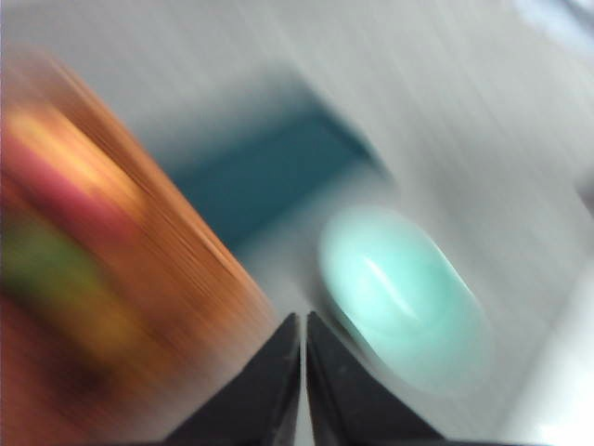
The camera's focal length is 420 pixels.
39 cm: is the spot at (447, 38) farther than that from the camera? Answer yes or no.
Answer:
yes
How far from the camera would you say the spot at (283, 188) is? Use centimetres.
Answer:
about 47.2 cm
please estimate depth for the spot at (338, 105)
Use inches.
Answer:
about 22.8 in
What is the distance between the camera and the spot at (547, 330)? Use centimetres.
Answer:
about 43.4 cm
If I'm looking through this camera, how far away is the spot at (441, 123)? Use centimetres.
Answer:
about 60.5 cm
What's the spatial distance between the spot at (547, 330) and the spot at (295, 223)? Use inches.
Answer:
about 11.0 in
